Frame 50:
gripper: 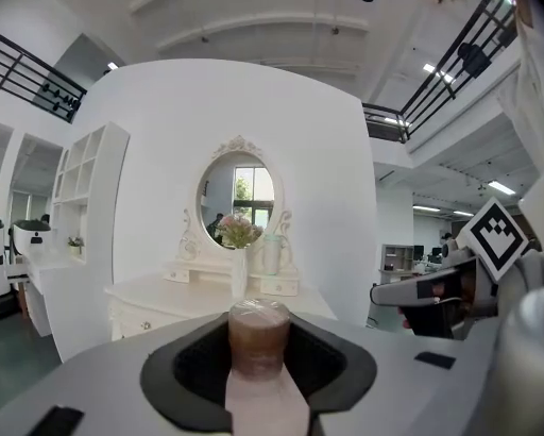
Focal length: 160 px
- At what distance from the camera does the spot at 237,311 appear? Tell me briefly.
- I'd say 8.1 centimeters.
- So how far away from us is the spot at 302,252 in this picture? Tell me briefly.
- Around 84.6 centimeters.
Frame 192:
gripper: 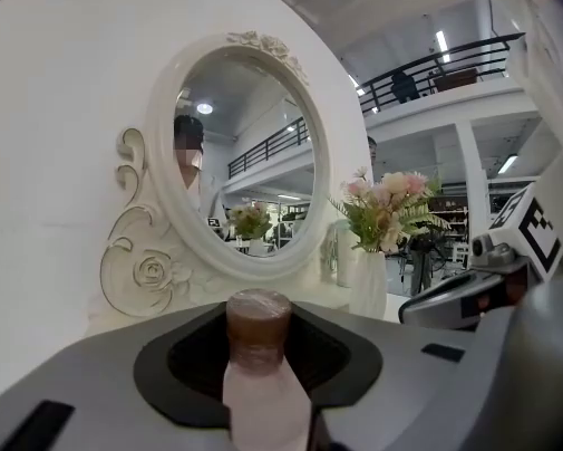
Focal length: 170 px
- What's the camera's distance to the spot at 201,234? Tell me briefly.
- Close to 25.9 centimeters.
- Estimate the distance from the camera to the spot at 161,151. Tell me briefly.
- 21.1 centimeters from the camera.
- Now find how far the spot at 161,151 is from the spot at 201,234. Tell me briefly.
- My estimate is 15.3 centimeters.
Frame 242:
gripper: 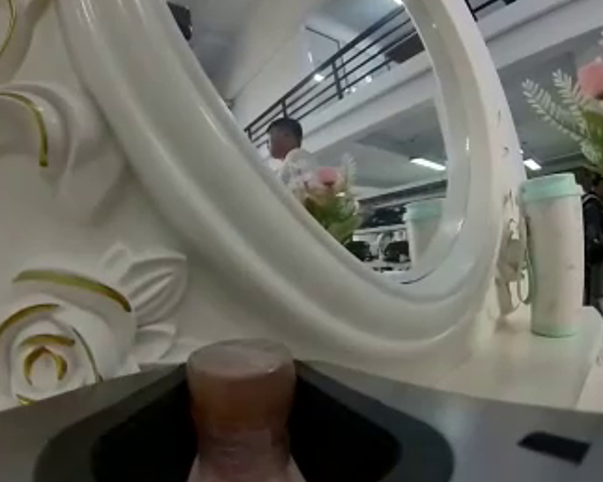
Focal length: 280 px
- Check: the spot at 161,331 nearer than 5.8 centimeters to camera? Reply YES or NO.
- NO
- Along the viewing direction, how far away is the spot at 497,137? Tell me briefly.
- Close to 36.6 centimeters.
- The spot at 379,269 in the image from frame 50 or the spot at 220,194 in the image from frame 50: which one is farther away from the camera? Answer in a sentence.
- The spot at 379,269 in the image from frame 50 is deeper.
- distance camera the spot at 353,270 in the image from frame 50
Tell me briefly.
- It's about 82.4 centimeters away.
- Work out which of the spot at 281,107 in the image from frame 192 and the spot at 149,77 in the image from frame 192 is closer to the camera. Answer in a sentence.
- Pretty sure it's the spot at 149,77 in the image from frame 192.
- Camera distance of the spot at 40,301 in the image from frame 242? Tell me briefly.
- Close to 6.6 centimeters.
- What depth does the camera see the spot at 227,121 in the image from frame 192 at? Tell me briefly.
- 33.7 centimeters from the camera.
